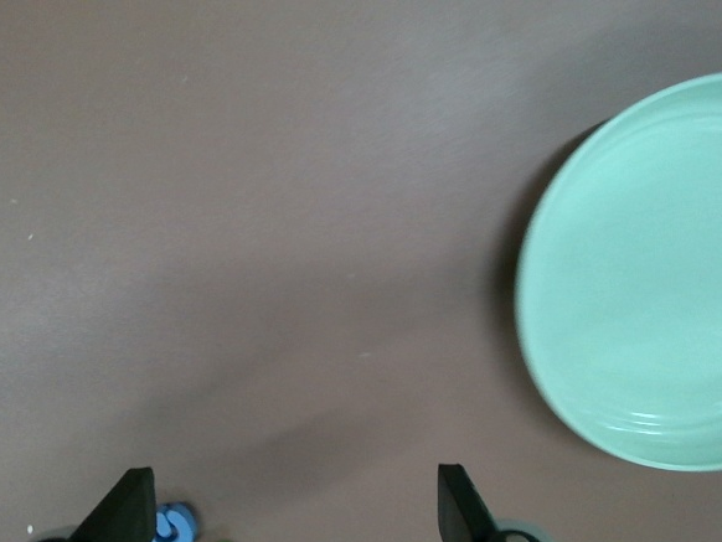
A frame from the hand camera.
<question>In 3D, how far are the fingertips from the pale green round shallow plate located at [618, 285]? In centimeters, please. Reply in plain English.</question>
<answer>Distance from the fingertips to the pale green round shallow plate located at [618, 285]: 20.4 cm.</answer>
